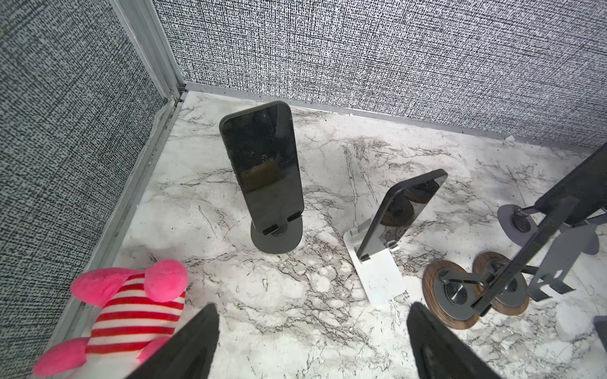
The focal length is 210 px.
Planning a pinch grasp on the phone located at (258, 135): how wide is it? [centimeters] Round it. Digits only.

7

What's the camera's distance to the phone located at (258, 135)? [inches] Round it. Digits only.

8

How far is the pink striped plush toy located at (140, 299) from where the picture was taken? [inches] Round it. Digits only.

9

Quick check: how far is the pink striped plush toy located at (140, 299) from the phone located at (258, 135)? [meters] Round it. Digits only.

0.20

